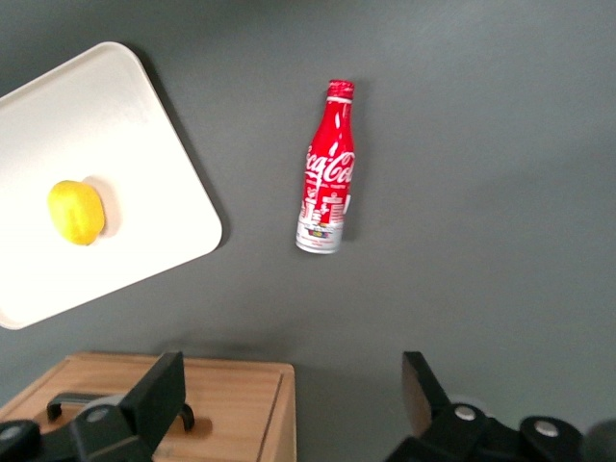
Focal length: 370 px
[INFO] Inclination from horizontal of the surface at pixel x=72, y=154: 0 degrees
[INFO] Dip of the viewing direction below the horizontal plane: 74 degrees
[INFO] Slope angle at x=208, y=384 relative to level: 89 degrees
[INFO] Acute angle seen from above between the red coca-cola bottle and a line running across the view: 82 degrees
